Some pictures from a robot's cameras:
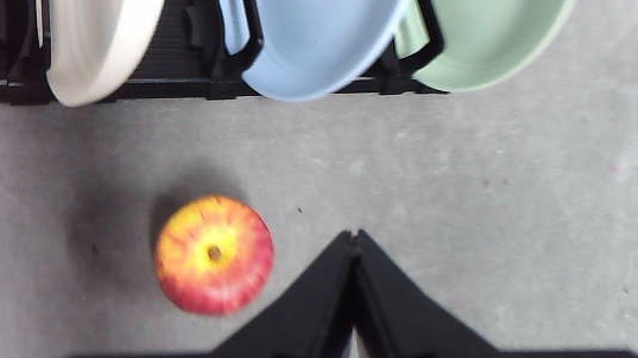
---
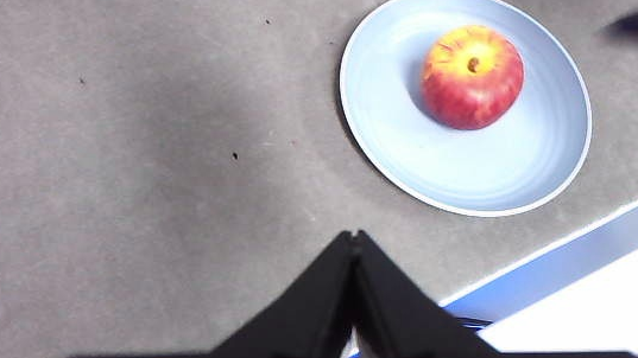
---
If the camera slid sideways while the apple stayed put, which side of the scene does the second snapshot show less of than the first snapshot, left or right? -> right
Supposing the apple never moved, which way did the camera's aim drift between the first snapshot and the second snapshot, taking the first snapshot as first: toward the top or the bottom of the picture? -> the bottom
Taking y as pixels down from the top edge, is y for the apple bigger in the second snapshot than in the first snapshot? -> no
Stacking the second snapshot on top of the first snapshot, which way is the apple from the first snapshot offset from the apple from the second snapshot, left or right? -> left
